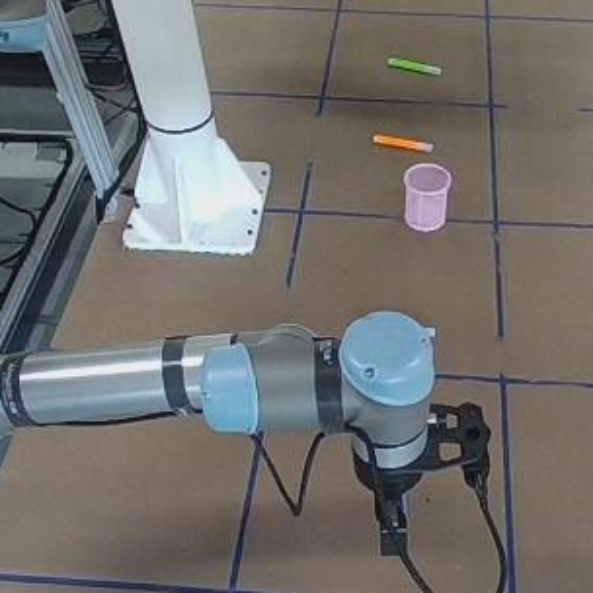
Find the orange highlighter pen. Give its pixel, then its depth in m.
(381, 139), 1.613 m
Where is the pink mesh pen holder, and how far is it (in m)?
(426, 199), 1.418 m
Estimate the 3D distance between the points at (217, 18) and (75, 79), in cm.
82.6
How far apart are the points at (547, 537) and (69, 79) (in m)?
1.101
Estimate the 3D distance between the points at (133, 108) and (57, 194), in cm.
149.4
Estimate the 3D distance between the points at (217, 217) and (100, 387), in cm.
81.0
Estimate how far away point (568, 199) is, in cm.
151.0
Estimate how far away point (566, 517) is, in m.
1.093
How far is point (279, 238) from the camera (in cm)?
144.2
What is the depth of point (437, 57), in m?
1.822
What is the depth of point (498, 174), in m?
1.554
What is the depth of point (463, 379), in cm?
123.9
